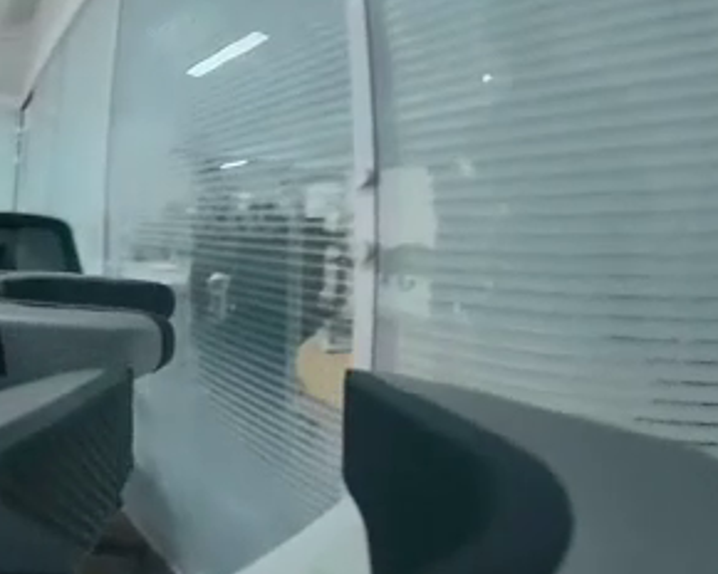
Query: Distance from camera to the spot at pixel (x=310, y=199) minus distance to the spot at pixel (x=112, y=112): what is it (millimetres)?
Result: -437 mm
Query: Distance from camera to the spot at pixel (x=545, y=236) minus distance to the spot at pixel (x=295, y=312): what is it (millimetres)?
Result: -228 mm
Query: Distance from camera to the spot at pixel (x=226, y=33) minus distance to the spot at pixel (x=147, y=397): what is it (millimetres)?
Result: -373 mm
